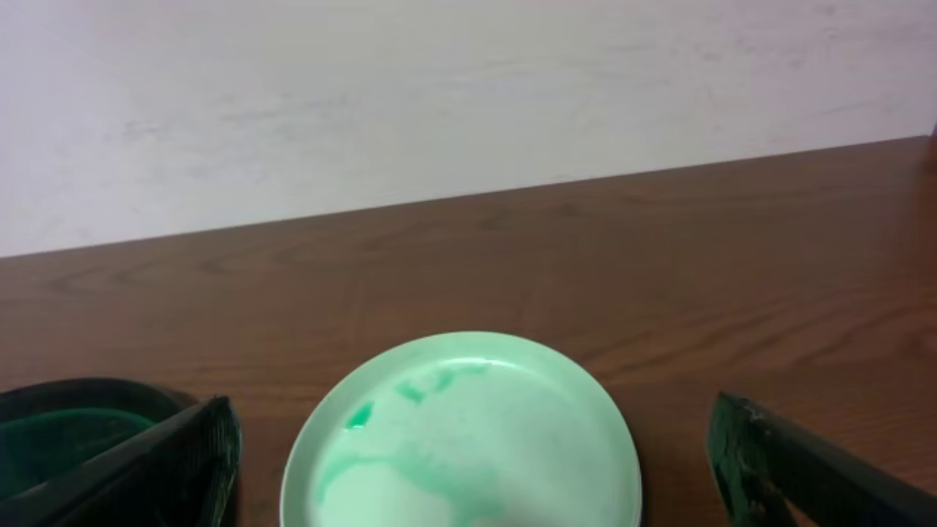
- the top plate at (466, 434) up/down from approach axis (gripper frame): down 14 cm
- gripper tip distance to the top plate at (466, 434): 20 cm
